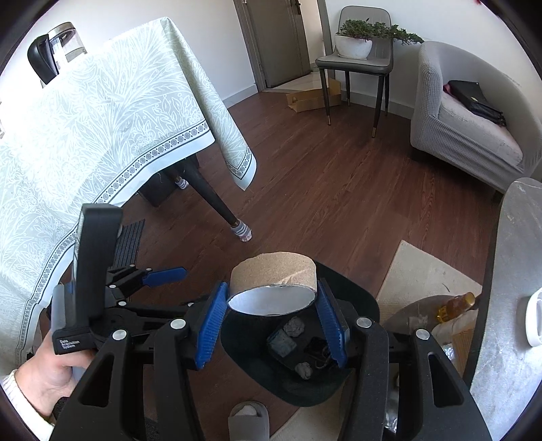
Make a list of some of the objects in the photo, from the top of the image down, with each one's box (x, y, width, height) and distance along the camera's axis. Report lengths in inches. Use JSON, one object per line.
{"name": "cardboard box", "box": [286, 78, 55, 35], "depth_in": 50.9}
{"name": "black trash bin", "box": [221, 262, 158, 145], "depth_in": 15.6}

